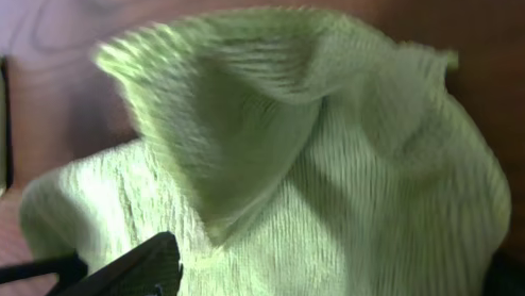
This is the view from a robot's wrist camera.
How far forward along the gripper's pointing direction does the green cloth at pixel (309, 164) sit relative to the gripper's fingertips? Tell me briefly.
2.8 cm forward.
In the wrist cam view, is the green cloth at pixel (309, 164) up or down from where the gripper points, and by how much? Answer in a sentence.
Shift 1.3 cm up to line up.
